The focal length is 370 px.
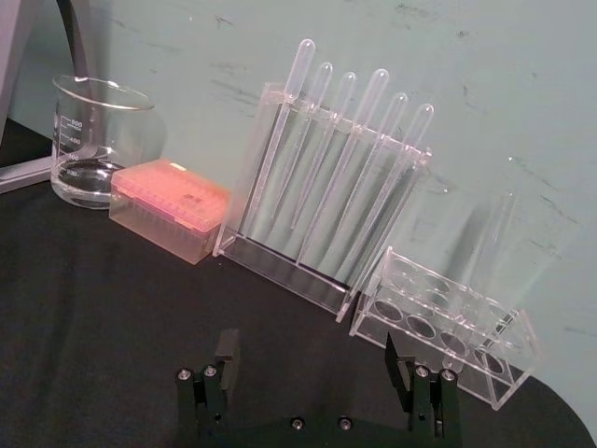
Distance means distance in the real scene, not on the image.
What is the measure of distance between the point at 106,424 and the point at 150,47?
1.223ft

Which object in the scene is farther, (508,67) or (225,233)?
(225,233)

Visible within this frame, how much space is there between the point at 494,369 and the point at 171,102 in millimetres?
452

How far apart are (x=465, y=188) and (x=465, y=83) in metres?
0.098

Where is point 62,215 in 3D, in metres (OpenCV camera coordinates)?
(-0.233, -0.009, 0.362)

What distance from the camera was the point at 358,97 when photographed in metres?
0.358

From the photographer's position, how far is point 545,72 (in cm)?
30.7

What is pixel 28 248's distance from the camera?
30.8 centimetres

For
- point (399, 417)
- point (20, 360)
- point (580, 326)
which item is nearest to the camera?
point (20, 360)

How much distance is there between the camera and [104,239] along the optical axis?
35.3 cm

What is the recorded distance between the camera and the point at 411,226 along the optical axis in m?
0.390

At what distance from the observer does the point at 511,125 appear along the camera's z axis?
32.9cm

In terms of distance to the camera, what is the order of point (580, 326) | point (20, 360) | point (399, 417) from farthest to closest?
point (580, 326) → point (399, 417) → point (20, 360)

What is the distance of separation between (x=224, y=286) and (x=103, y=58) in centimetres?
30.9

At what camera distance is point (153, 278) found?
0.331m

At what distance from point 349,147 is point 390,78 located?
0.241 ft

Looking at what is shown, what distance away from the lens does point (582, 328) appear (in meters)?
0.376

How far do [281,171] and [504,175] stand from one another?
0.222 m

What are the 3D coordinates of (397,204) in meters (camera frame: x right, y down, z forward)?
(0.104, -0.020, 0.377)

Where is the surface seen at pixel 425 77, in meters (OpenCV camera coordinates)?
(0.119, -0.135, 0.336)

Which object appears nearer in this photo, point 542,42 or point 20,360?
point 20,360

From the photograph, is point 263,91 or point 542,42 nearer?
point 542,42

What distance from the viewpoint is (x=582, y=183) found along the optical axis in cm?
32.9
